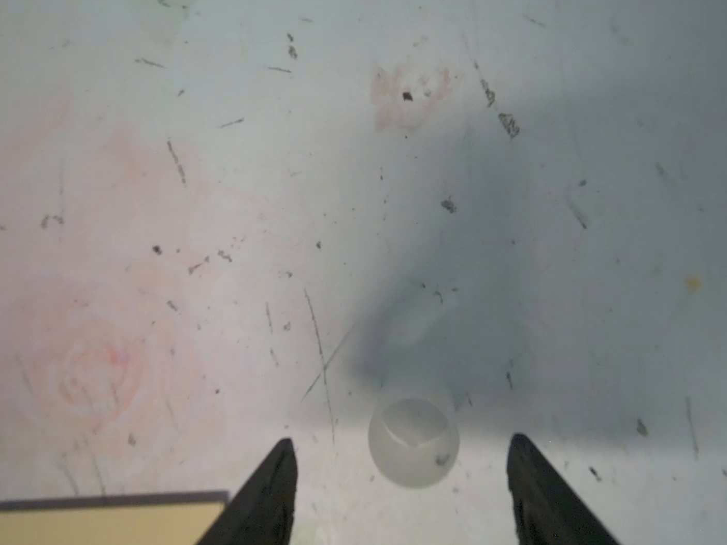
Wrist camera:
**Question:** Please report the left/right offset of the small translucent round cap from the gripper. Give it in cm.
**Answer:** right: 0.6 cm

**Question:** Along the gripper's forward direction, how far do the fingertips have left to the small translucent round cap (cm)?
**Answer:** 1.7 cm

